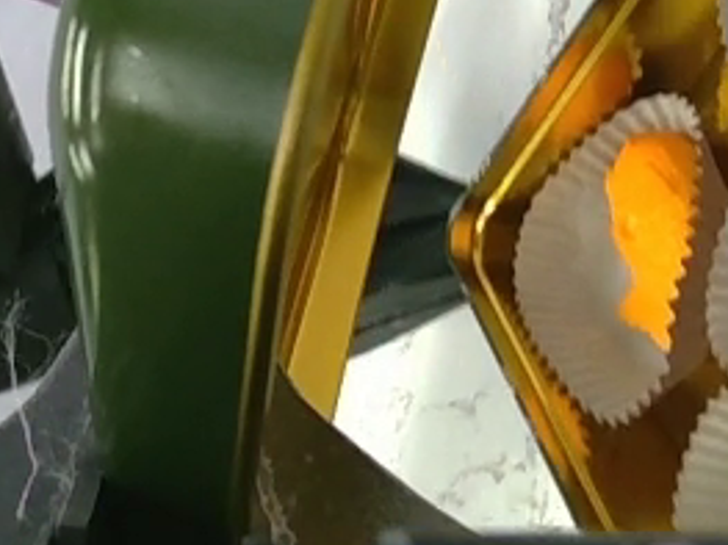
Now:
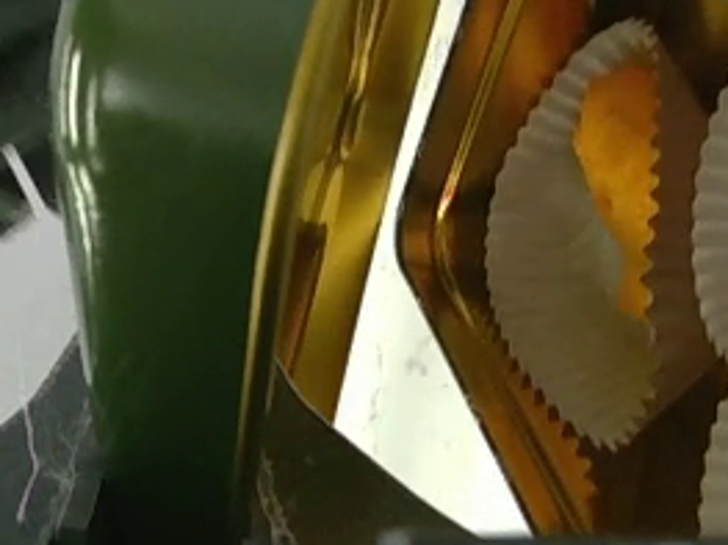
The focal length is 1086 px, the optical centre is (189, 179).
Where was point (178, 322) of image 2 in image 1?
on the gripper
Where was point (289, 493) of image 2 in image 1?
on the gripper
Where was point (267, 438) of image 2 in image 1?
on the gripper
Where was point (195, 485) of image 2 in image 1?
on the gripper
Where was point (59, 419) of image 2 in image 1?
on the gripper
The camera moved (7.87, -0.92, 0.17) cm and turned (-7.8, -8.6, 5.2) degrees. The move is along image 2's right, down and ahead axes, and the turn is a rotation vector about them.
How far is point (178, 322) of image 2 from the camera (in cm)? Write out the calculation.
Same point in image 1: it moves with the camera, so can't triangulate
Depth by eye ~ 7.5 cm
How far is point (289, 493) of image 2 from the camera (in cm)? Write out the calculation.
Same point in image 1: it moves with the camera, so can't triangulate
Depth by eye ~ 8.4 cm
